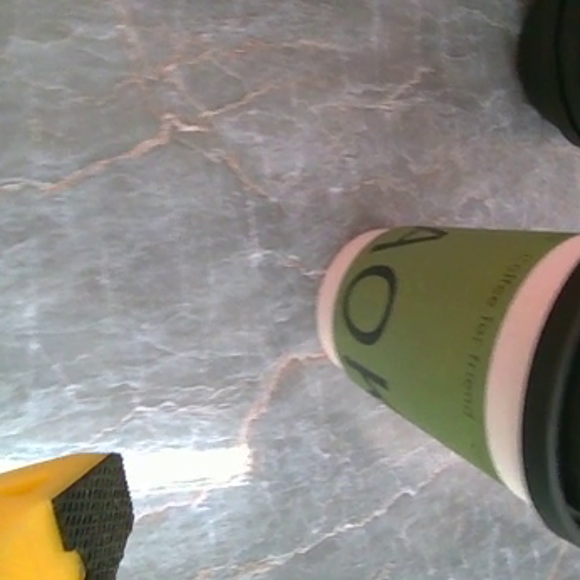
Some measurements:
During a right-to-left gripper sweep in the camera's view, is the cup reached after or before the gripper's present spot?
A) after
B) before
B) before
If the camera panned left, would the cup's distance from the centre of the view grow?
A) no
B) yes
B) yes
